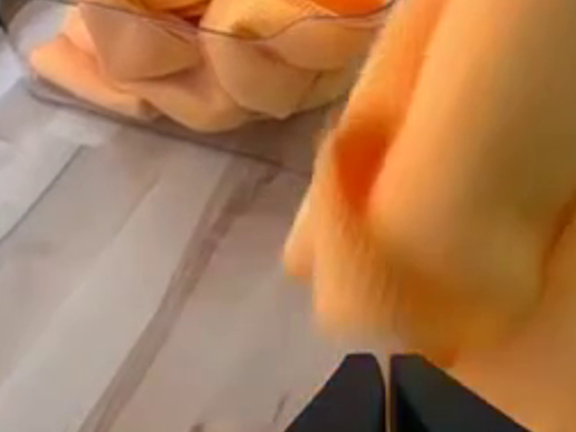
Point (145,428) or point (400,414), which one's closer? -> Point (400,414), I think.
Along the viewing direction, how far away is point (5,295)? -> The depth is 14.4 inches.
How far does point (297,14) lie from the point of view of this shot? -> The depth is 14.4 inches.
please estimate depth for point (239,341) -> Maybe 13.6 inches.
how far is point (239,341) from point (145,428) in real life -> roughly 2.3 inches
